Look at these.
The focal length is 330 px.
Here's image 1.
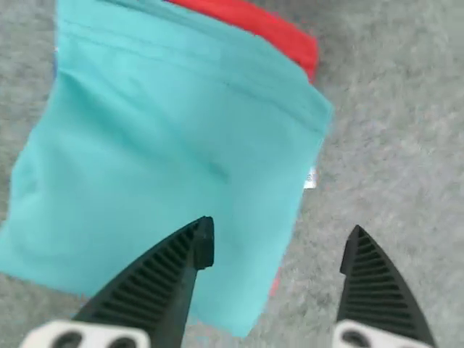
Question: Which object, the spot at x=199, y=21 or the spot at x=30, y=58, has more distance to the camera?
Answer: the spot at x=30, y=58

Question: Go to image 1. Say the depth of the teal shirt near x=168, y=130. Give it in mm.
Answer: approximately 186 mm

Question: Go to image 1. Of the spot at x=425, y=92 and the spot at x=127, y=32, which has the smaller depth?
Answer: the spot at x=127, y=32

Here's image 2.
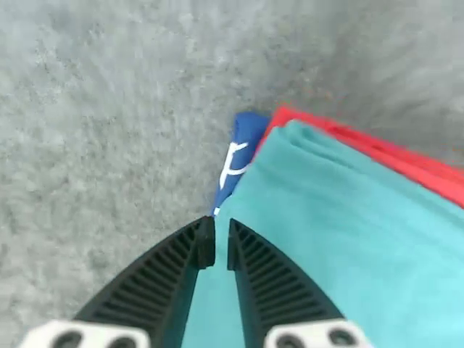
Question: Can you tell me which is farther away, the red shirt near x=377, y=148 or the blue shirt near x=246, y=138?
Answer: the blue shirt

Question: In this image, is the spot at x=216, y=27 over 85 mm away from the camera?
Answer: yes

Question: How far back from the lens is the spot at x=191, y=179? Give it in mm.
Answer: approximately 189 mm

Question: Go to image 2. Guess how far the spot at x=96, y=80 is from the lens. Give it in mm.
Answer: approximately 174 mm

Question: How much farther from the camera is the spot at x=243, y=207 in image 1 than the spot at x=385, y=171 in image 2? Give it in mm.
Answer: 45 mm

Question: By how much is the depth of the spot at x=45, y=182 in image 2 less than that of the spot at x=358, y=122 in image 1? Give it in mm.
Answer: 65 mm

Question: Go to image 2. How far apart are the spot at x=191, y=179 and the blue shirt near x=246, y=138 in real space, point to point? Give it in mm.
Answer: approximately 42 mm

